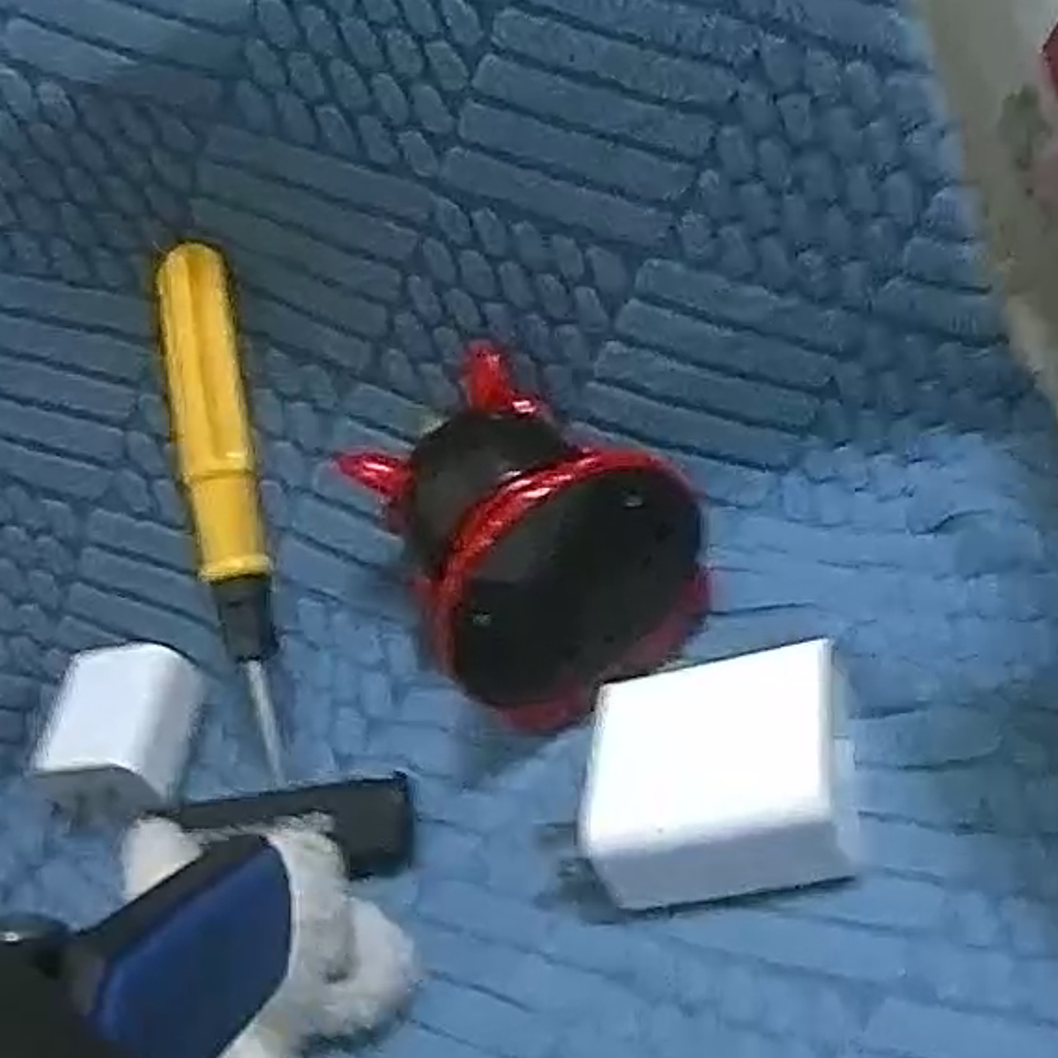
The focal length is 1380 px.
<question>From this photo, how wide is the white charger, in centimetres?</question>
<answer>5.9 centimetres</answer>
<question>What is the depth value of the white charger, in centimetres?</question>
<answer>28.7 centimetres</answer>
